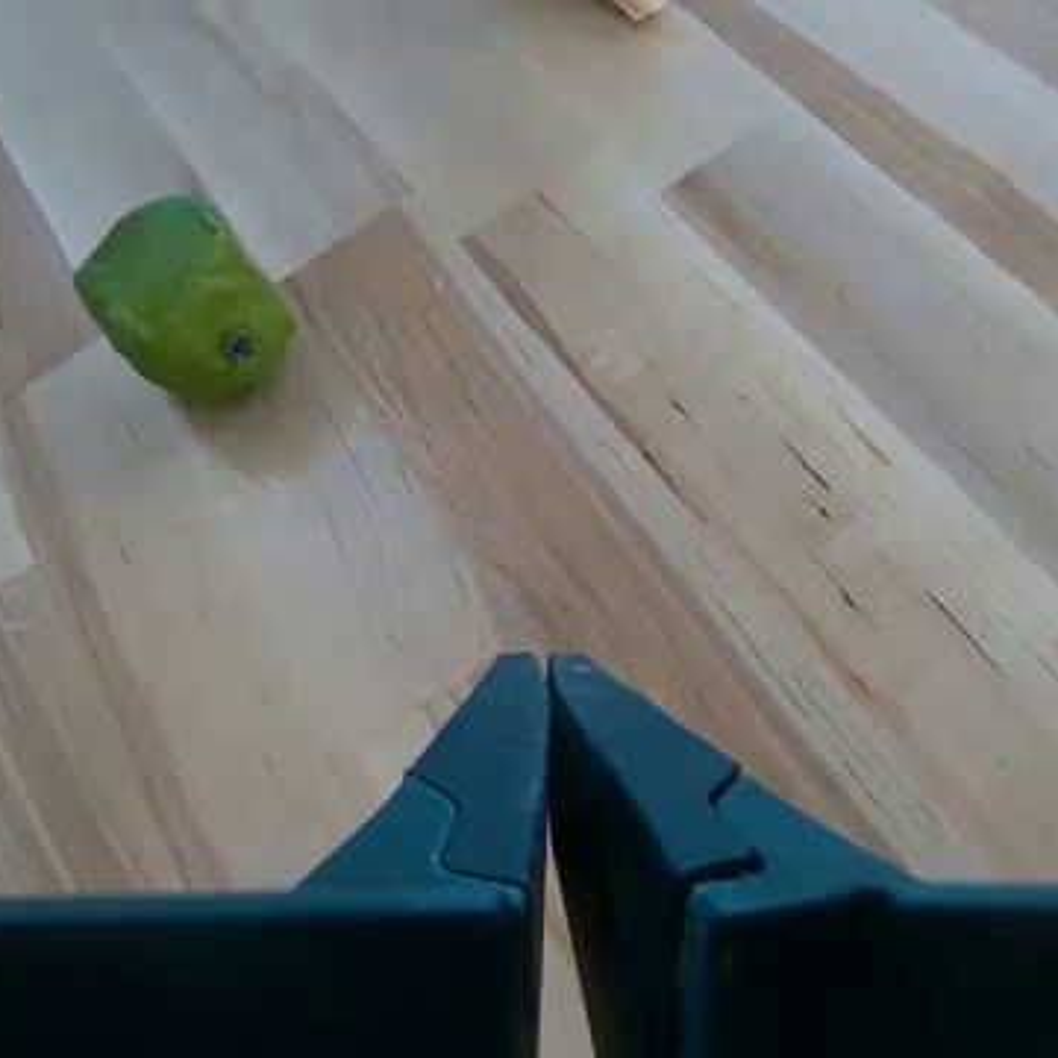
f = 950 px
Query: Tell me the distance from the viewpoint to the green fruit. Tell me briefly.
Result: 207 mm.
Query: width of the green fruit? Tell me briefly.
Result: I'd say 49 mm.
